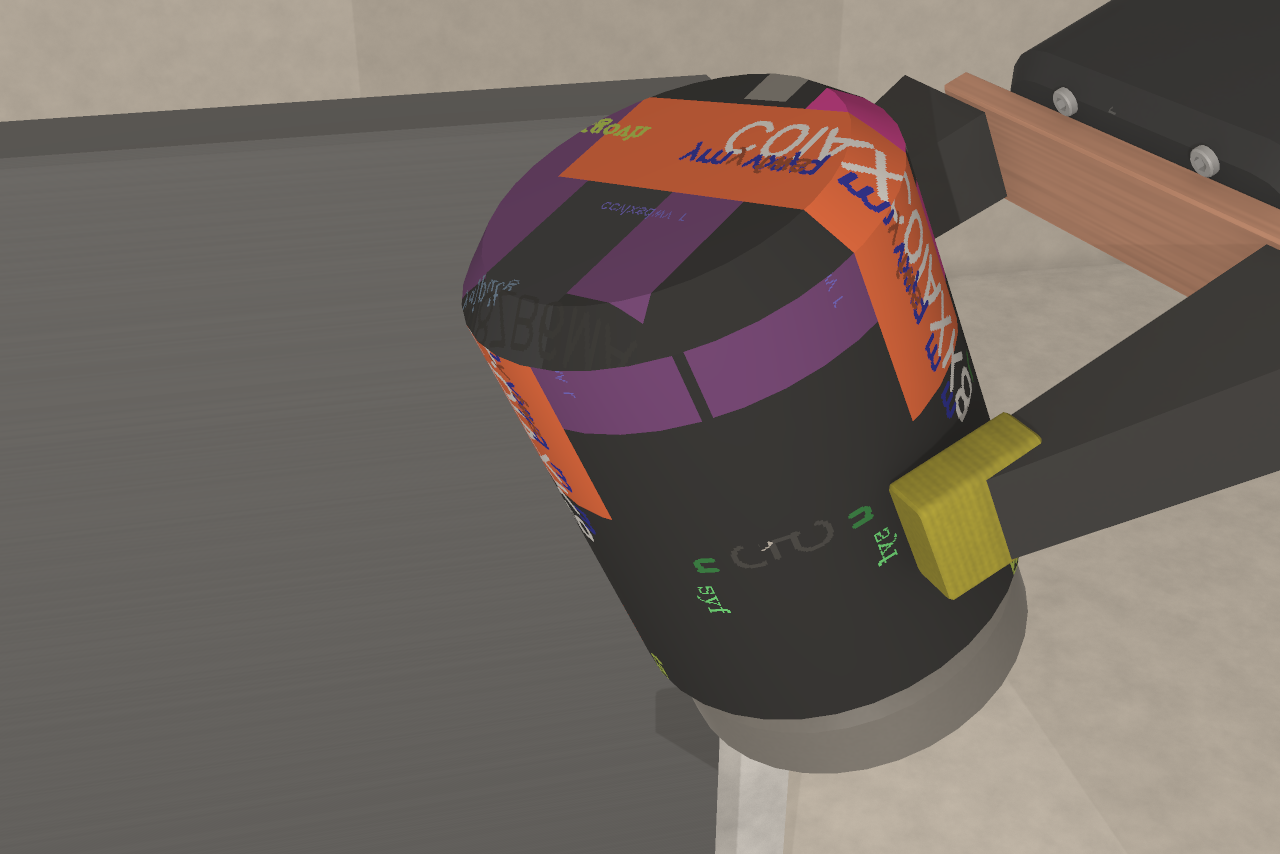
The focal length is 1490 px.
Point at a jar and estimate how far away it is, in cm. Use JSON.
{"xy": [752, 408], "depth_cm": 19.4}
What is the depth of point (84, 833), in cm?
90.0
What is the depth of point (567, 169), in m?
0.224
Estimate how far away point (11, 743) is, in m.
0.856
